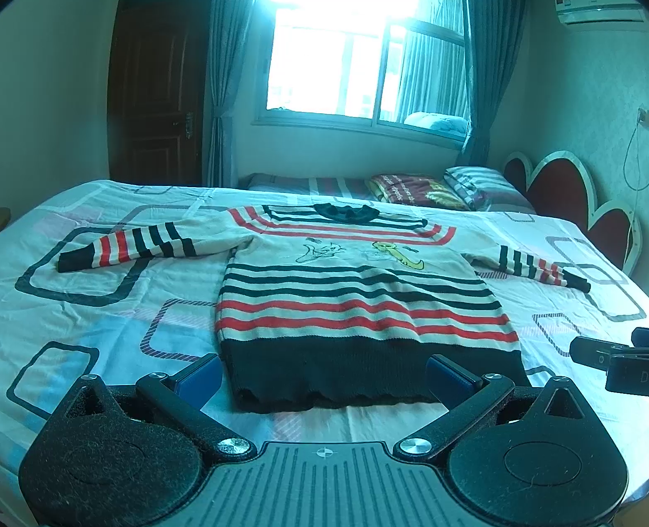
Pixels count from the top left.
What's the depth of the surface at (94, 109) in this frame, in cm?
161.0 centimetres
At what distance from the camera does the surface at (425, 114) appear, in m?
2.611 metres
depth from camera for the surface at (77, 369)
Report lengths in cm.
24.2 centimetres
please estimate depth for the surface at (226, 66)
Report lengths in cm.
164.2 centimetres
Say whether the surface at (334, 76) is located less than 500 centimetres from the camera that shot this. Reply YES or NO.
YES
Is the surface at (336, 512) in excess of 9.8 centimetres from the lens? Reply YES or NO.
NO
